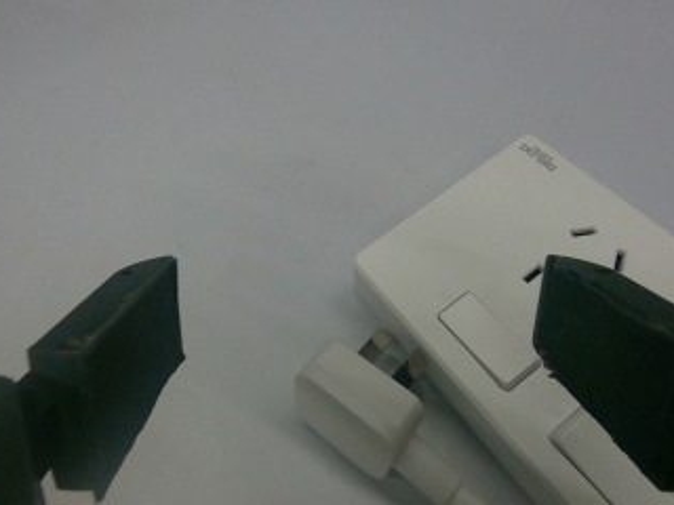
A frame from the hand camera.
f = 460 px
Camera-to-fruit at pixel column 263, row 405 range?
Fruit not found.
Give a pixel on the white plug, and its distance along the optical axis in centimeters.
column 359, row 405, 12 centimetres
What is the true 3D distance from pixel column 11, row 99 to the white socket block at pixel column 512, row 285?
Around 29 centimetres.
For this photo, is pixel column 584, row 268 or pixel column 531, row 76 closer to the camera?
Pixel column 584, row 268.
Camera distance of pixel column 140, row 341?
Around 8 centimetres.
